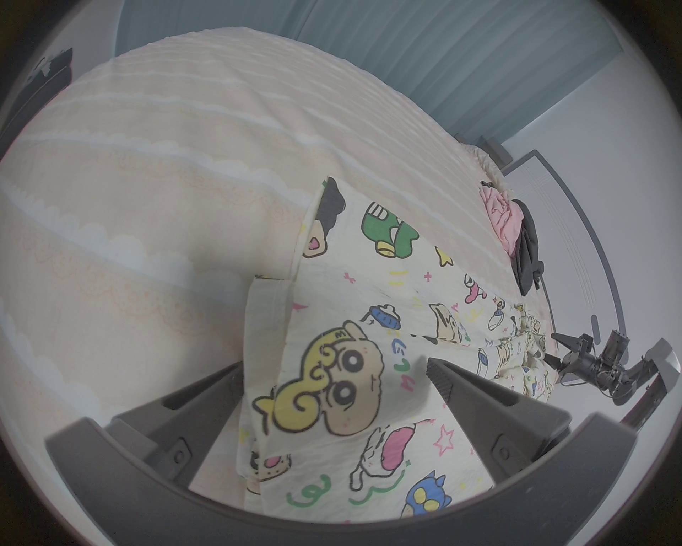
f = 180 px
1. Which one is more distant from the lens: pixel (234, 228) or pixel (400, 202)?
Pixel (400, 202)
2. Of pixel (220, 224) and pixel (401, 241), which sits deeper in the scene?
Pixel (401, 241)
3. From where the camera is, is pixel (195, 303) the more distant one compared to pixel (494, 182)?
Nope
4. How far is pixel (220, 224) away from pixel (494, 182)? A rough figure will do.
About 1.26 m
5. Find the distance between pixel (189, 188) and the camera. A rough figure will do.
About 0.09 m
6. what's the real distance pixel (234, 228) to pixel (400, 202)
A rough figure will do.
About 0.16 m
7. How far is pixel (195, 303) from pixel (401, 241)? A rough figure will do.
About 0.13 m
